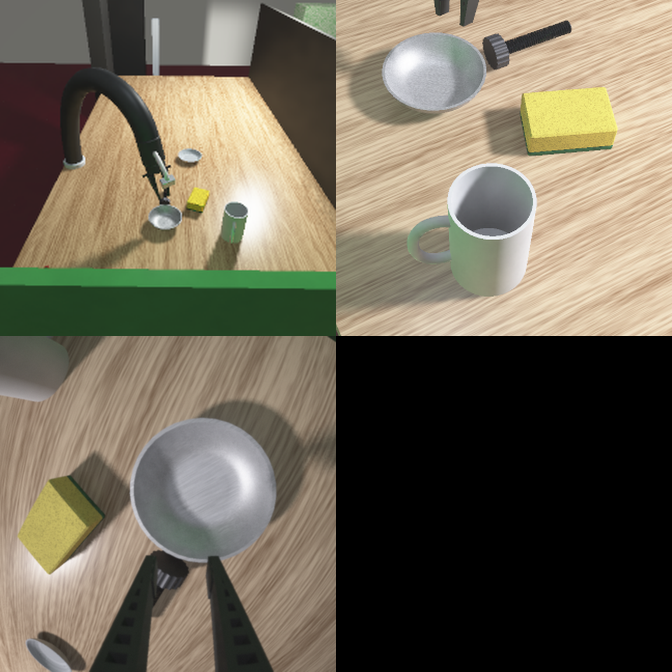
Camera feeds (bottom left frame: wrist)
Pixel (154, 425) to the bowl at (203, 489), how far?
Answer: roughly 7.0 cm
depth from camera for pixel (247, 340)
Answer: roughly 14.9 cm
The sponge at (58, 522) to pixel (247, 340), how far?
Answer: roughly 24.0 cm
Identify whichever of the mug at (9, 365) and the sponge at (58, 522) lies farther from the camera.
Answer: the sponge
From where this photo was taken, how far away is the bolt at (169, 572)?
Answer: roughly 17.6 cm
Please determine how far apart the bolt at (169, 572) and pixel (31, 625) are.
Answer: roughly 32.3 cm
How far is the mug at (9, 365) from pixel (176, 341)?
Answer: roughly 14.6 cm
